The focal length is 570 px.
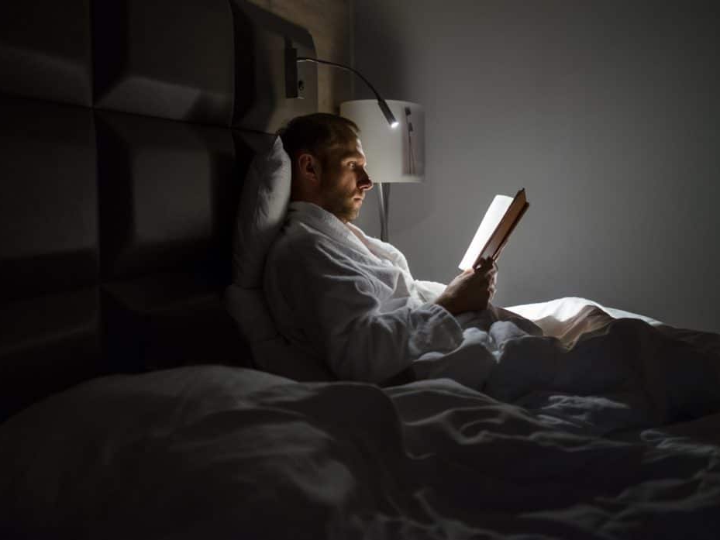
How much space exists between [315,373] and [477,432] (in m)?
0.56

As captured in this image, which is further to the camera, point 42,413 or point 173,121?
point 173,121

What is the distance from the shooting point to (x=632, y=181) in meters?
2.13

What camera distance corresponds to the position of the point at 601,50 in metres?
2.12

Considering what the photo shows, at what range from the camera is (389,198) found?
250cm

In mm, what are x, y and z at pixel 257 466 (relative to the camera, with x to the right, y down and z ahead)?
(-97, 186, 541)

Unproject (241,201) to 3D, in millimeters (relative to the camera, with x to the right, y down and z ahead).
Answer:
(-271, -157, 1300)

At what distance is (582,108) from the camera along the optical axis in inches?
85.6

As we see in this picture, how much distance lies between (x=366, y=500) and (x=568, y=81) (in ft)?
6.72

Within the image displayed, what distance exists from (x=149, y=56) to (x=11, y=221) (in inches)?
16.7

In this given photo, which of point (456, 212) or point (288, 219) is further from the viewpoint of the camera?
point (456, 212)

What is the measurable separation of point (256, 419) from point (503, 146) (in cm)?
194

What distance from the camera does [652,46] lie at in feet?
6.74

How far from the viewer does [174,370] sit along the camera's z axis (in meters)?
0.78

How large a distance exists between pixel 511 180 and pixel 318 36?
956 mm

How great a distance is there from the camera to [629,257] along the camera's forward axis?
2.17 metres

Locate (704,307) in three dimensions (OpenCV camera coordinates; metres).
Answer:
(1.28, 0.14, 2.10)

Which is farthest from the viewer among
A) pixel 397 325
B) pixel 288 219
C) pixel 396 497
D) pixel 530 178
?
pixel 530 178

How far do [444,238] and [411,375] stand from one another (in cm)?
143

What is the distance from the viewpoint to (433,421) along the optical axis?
2.31 ft

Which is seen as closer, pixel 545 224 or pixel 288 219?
pixel 288 219

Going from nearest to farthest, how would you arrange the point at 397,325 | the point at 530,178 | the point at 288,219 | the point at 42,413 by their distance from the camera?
the point at 42,413 → the point at 397,325 → the point at 288,219 → the point at 530,178

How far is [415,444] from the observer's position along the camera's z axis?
0.67 metres
